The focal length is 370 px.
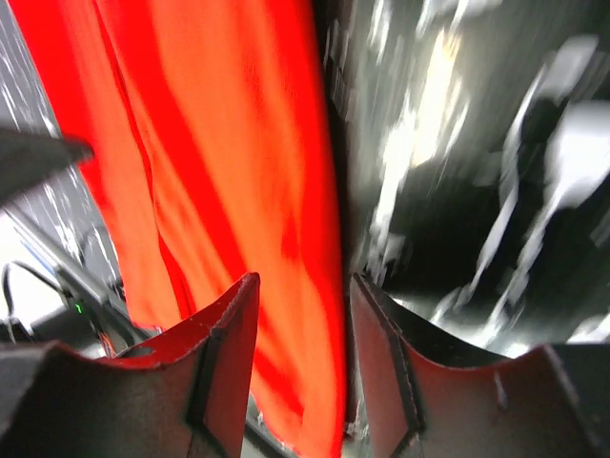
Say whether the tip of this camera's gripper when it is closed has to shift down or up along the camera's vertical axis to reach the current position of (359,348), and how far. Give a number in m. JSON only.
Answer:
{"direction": "down", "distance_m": 0.021}

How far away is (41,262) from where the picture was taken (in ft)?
1.946

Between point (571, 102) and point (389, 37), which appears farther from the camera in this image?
point (389, 37)

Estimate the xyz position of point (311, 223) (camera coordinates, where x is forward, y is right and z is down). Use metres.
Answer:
(0.145, 0.001, -0.004)

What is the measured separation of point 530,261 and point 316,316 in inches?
3.52

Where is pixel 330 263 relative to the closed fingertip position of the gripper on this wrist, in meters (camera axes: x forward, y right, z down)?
(0.000, 0.010, -0.007)

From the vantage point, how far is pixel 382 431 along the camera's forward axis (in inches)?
3.65

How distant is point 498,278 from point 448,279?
0.016 m

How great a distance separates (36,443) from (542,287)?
0.116 meters

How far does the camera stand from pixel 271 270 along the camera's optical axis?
178 millimetres

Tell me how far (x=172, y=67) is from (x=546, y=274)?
167 millimetres

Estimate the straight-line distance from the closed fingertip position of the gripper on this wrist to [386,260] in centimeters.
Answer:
3.4

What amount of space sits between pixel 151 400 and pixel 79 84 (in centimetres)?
26.1

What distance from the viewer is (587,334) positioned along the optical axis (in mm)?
103

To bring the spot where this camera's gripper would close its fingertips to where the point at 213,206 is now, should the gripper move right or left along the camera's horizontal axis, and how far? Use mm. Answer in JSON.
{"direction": "left", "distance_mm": 47}

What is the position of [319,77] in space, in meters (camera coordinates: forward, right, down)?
(0.120, 0.004, -0.050)

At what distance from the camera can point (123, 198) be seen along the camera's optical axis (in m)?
0.269

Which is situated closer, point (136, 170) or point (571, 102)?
point (571, 102)

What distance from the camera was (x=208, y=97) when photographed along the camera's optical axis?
160mm

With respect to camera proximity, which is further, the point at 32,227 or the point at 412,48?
the point at 32,227

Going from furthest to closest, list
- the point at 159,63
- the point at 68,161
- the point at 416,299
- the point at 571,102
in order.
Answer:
the point at 68,161, the point at 159,63, the point at 416,299, the point at 571,102

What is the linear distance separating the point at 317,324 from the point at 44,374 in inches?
5.50

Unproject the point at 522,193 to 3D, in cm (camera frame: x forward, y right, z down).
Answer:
(9.9, 5.7, -1.1)

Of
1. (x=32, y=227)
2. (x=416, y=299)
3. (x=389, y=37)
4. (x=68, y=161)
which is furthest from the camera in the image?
(x=32, y=227)

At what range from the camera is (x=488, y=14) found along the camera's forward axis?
8.7 centimetres

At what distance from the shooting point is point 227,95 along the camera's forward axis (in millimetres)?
150

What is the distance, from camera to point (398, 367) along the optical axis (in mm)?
75
